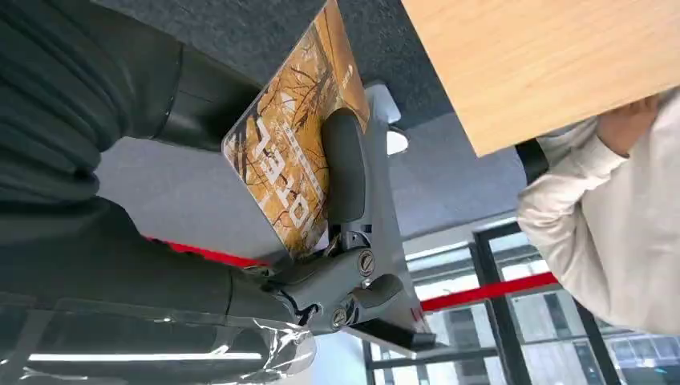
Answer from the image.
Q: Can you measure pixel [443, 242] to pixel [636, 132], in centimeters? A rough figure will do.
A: Between pixel [443, 242] and pixel [636, 132], the distance is 278 cm.
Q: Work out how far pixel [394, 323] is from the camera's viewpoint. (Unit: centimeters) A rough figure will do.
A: From the viewpoint of this photo, pixel [394, 323] is 102 cm away.
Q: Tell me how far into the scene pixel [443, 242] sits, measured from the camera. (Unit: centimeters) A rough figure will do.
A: Pixel [443, 242] has a depth from the camera of 334 cm.
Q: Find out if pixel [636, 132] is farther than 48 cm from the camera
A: yes
